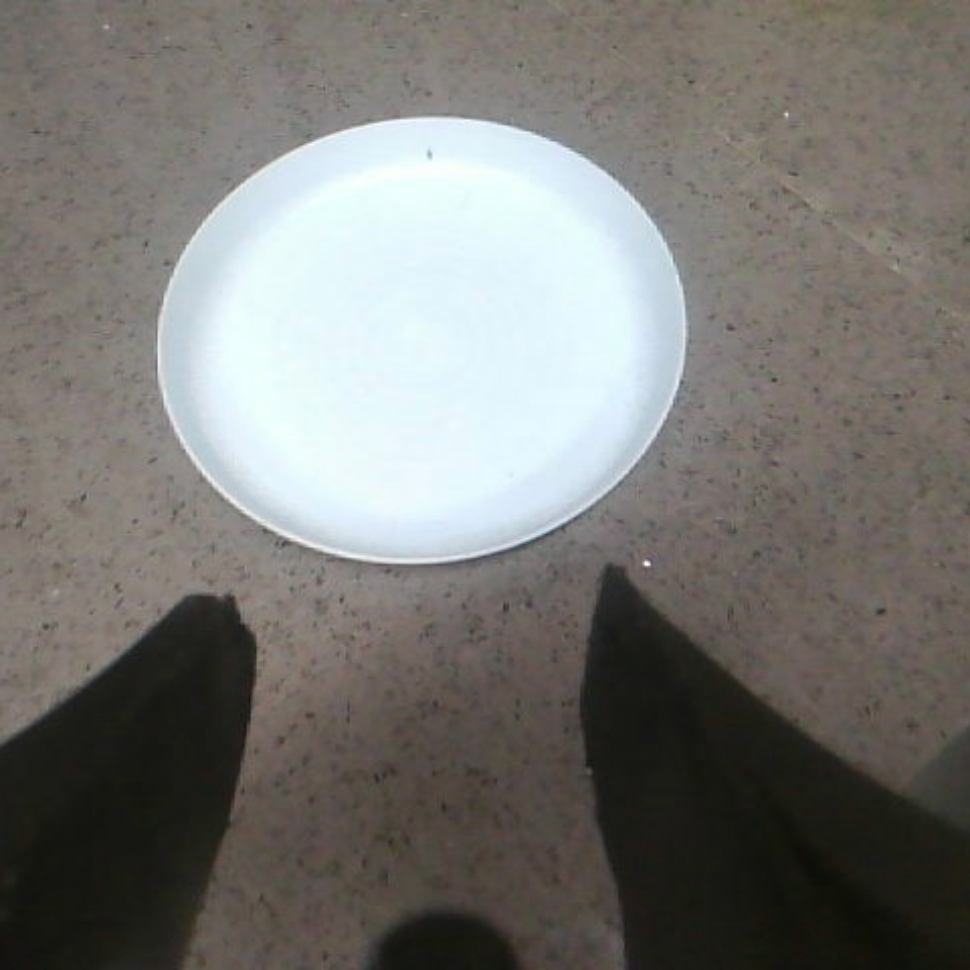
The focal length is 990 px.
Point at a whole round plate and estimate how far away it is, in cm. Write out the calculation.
Pixel: (421, 334)
Edges: (158, 341), (686, 341)
Apparent span = 686 − 158 = 528 px
Physical span ≈ 18.2 cm
Distance from the camera = focal length × physical span / apparent span = 990 × 18.2 / 528 = 34.1 cm
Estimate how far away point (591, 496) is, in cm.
31.3
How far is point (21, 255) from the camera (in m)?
0.40
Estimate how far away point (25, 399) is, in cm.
36.4
